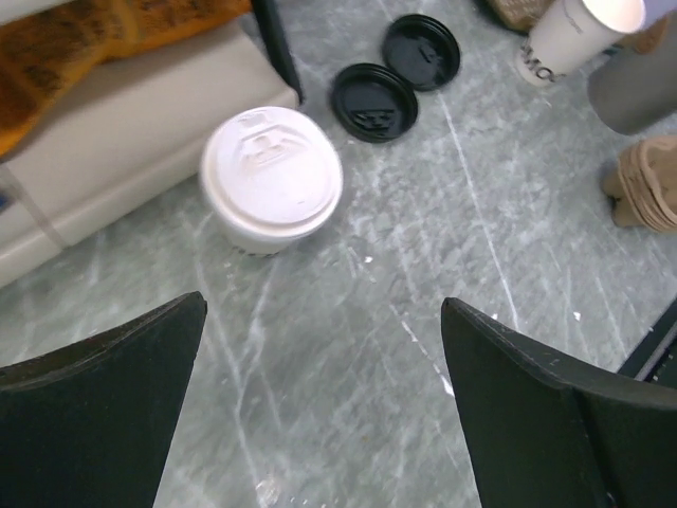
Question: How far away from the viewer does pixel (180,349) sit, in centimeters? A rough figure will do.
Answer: 13 centimeters

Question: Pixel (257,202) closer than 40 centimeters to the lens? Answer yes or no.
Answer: Yes

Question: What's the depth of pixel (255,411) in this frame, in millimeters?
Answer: 328 millimeters

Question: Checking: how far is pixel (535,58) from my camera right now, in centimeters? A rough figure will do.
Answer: 48 centimeters

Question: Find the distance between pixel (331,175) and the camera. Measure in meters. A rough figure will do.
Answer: 0.27 meters

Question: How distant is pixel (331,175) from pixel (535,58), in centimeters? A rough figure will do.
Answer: 37 centimeters

